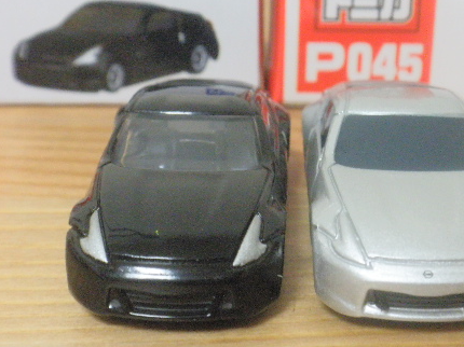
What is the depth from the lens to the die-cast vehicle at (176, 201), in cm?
11.2
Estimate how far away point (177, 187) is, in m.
0.10
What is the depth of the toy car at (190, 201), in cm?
11.2
